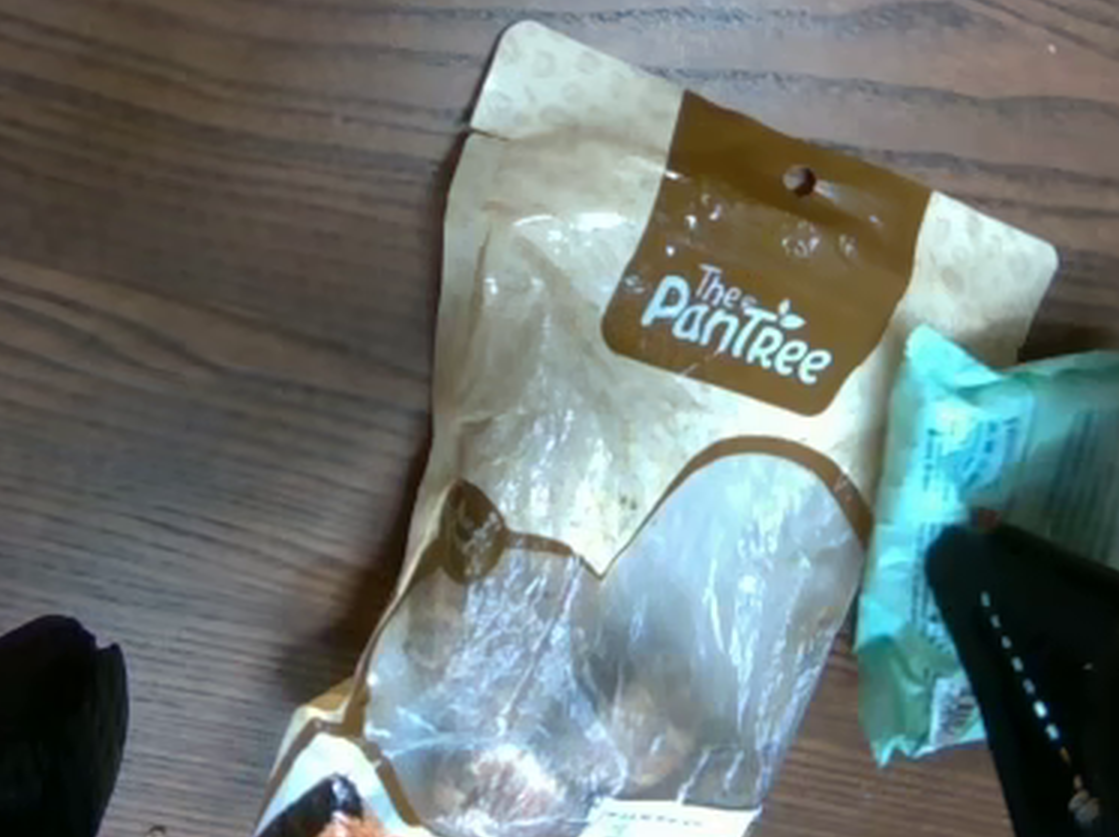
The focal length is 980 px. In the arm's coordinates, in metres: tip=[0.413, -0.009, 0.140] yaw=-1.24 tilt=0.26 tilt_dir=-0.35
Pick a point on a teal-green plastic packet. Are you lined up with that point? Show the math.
Teal-green plastic packet: pixel (1027, 439)
Where the gripper would land: (479, 352)
Error right in the picture ≈ 0.133 m
Error up in the picture ≈ -0.026 m
Picture right, in the arm's axes = (cos(yaw), sin(yaw)) = (cos(-1.24), sin(-1.24)) = (0.325, -0.946)
Picture up, in the arm's axes = (-sin(yaw), cos(yaw)) = (0.946, 0.325)
Move = error right × picture right + error up × picture up = 0.133 × (0.325, -0.946) + (-0.026) × (0.946, 0.325) = (0.019, -0.134) m
New position = tip + move = (0.413, -0.009) + (0.019, -0.134) = (0.432, -0.143) m
Length of the move = √(0.019² + (-0.134)²) = 0.135 m
Lined up (within 0.02 m)? 0.135 ≥ 0.02, so no
